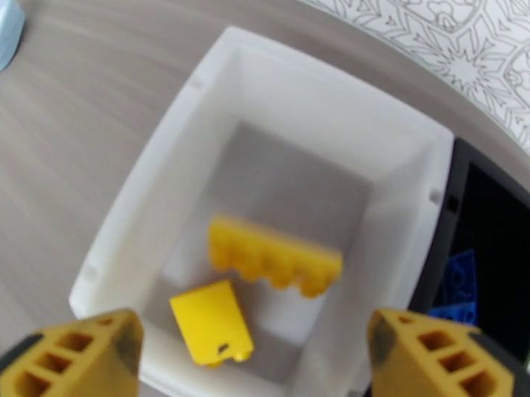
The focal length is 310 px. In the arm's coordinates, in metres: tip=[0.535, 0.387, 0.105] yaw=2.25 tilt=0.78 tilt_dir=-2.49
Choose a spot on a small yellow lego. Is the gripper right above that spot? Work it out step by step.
Small yellow lego: pixel (207, 311)
Spot straight below the gripper: (260, 303)
Error right in the image ≈ -0.027 m
Error up in the image ≈ -0.001 m
Image right, in the arm's axes = (cos(yaw), sin(yaw)) = (cos(2.25), sin(2.25)) = (-0.628, 0.778)
Image up, in the arm's axes = (-sin(yaw), cos(yaw)) = (-0.778, -0.628)
Move = error right × image right + error up × image up = -0.027 × (-0.628, 0.778) + (-0.001) × (-0.778, -0.628) = (0.018, -0.020) m
Goal = tip + move = (0.535, 0.387) + (0.018, -0.020) = (0.553, 0.367) m
Length of the move = √(0.018² + (-0.020)²) = 0.027 m
Lined up (within 0.02 m)? 0.027 ≥ 0.02, so no
